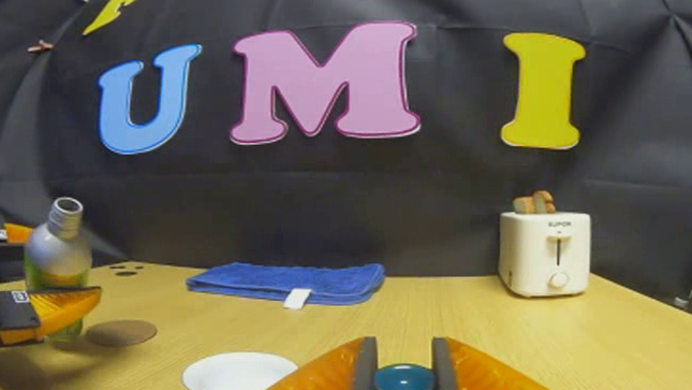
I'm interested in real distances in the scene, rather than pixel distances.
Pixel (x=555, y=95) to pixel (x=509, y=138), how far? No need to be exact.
About 0.14 meters

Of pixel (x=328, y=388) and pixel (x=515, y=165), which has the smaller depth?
Pixel (x=328, y=388)

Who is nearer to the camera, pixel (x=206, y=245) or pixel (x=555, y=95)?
Pixel (x=555, y=95)

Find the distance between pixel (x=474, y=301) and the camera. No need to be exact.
About 0.43 meters

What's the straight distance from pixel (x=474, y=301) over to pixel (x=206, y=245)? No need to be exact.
About 0.56 meters

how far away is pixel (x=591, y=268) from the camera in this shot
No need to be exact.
About 0.49 meters

